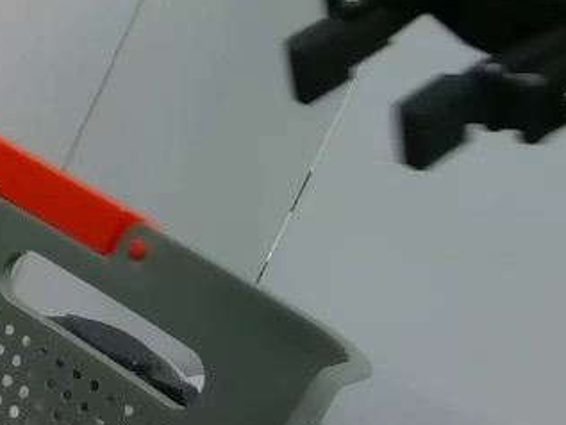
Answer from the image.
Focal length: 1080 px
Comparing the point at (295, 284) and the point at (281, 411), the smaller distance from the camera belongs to the point at (281, 411).
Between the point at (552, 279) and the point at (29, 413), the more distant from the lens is the point at (552, 279).
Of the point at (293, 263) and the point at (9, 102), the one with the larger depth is the point at (293, 263).
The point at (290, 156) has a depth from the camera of 977 millimeters.
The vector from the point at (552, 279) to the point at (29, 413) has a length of 559 millimeters.
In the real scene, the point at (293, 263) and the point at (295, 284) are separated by 20 millimeters, point to point.
